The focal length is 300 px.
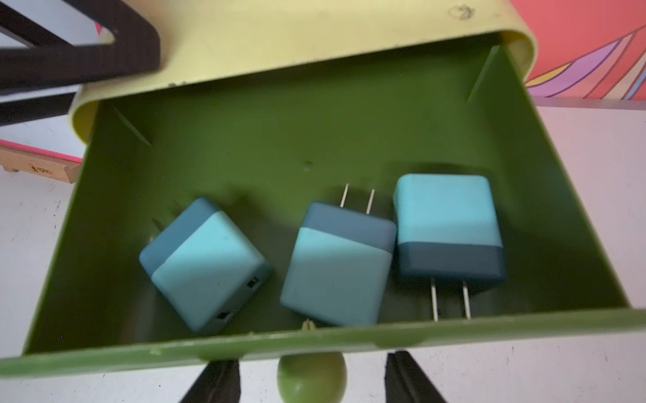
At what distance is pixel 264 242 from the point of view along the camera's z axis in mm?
133

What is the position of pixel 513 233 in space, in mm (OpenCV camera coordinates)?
(80, 13, 125)

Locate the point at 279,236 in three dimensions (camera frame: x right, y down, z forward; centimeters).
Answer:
(-2.0, 1.5, 13.3)

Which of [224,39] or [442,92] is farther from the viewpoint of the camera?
[442,92]

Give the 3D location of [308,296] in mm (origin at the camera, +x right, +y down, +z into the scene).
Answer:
(-5, 31, 105)

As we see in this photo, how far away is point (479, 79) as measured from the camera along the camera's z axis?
0.148m

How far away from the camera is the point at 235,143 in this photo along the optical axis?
0.154 metres

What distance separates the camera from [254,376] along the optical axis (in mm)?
263

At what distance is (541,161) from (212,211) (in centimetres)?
13.1

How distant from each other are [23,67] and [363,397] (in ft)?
0.920

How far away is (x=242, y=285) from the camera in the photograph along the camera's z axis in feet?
0.359

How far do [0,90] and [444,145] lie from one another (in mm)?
169

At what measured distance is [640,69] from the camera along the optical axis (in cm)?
36.0

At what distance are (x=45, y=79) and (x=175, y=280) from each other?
0.252 feet

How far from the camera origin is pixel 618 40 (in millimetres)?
342

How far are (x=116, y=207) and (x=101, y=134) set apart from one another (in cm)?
3.2

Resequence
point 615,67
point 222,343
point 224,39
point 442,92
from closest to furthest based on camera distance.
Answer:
point 222,343 → point 224,39 → point 442,92 → point 615,67

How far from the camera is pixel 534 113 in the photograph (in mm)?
119

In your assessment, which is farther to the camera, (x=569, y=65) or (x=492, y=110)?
(x=569, y=65)

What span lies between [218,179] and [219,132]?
27 mm

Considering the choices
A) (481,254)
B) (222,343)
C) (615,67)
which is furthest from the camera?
(615,67)

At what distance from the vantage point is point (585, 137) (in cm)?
35.1
